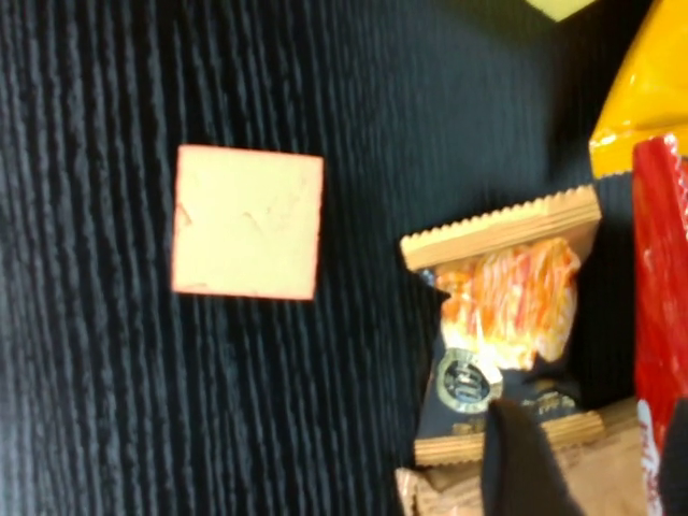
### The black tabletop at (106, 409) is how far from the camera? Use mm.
roughly 188 mm

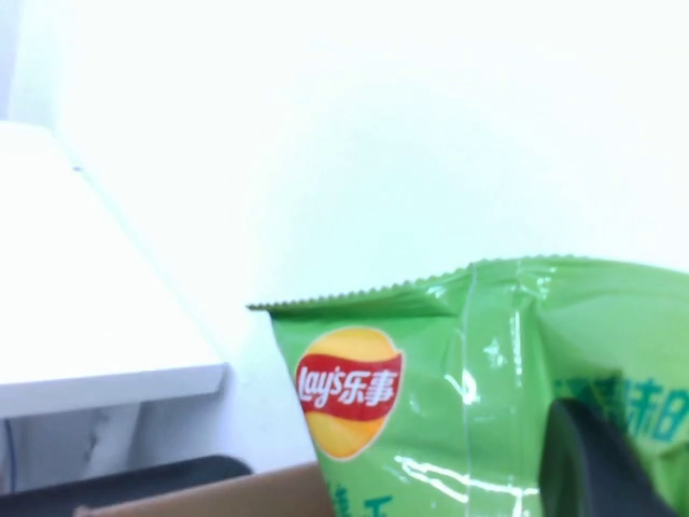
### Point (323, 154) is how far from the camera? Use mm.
roughly 516 mm

